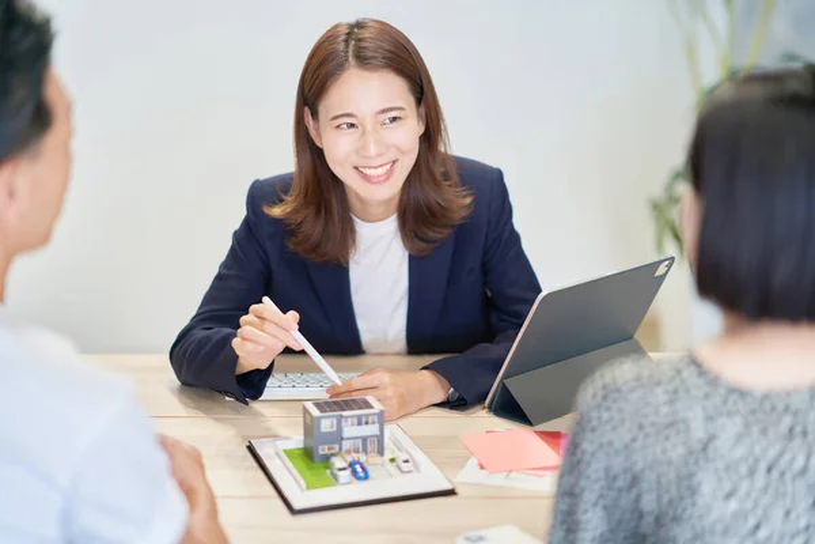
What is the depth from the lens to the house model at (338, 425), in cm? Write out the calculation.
Opposite edges: (303, 429), (384, 429)
Physical span parallel to the image plane ≈ 9.9 cm
Span in pixels = 384 - 303 = 81 px
Focal length ≈ 1680 px
Distance from the camera = focal length * physical span / span in pixels = 1680 * 9.9 / 81 = 205.3 cm
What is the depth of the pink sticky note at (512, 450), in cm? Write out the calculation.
Opposite edges: (462, 442), (561, 435)
Physical span parallel to the image plane ≈ 12.5 cm
Span in pixels = sqrt((561 - 462)^2 + (442 - 435)^2) = 99 px
Distance from the camera = focal length * physical span / span in pixels = 1680 * 12.5 / 99 = 212.1 cm
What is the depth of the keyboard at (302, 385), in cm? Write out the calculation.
Opposite edges: (270, 375), (357, 375)
Physical span parallel to the image plane ≈ 12.0 cm
Span in pixels = 357 - 270 = 87 px
Distance from the camera = focal length * physical span / span in pixels = 1680 * 12.0 / 87 = 231.7 cm
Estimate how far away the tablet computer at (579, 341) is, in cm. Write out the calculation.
Opposite edges: (487, 408), (674, 257)
Physical span parallel to the image plane ≈ 32.3 cm
Span in pixels = sqrt((674 - 487)^2 + (408 - 257)^2) = 240 px
Distance from the camera = focal length * physical span / span in pixels = 1680 * 32.3 / 240 = 226.1 cm
